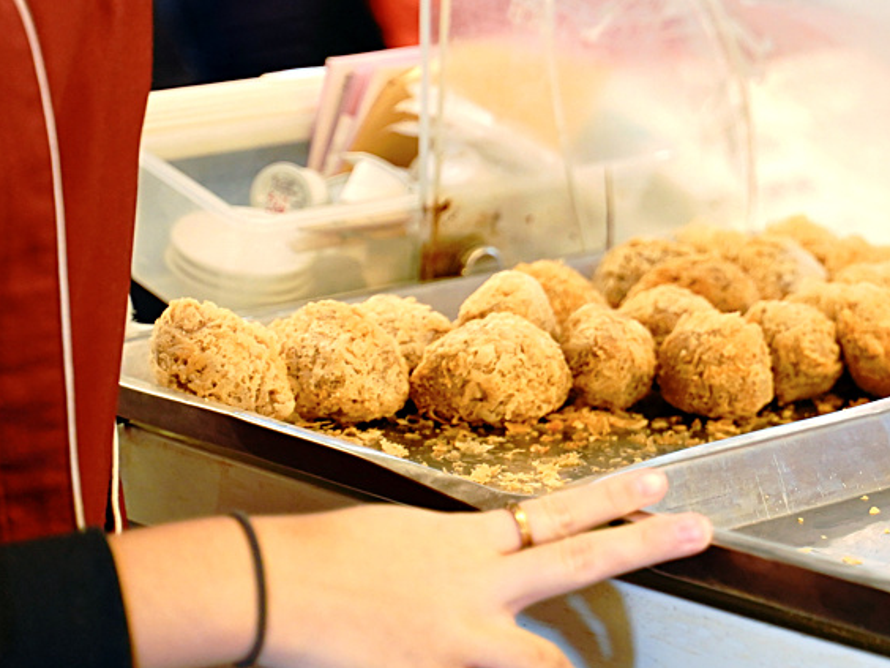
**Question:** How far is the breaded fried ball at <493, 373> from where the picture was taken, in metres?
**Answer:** approximately 1.177m

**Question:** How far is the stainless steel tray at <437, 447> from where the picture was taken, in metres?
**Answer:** approximately 1.163m

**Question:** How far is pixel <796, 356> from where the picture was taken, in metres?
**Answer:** approximately 1.224m

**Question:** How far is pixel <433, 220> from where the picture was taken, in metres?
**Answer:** approximately 1.452m

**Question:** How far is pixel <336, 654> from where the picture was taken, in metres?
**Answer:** approximately 0.858m

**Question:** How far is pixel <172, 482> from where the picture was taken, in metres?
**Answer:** approximately 1.160m

